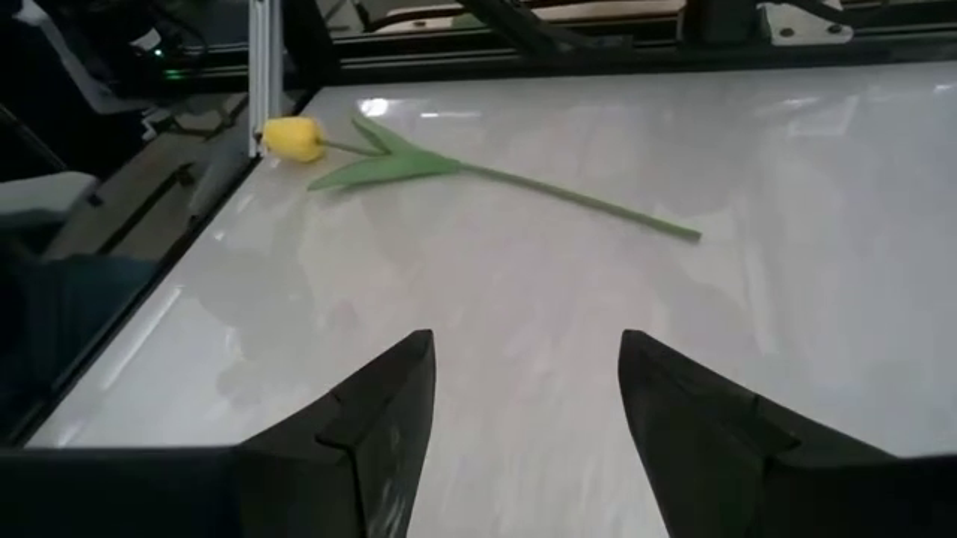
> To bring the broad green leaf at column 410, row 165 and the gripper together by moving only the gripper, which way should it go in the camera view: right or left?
Left
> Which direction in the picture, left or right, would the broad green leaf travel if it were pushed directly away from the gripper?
Left
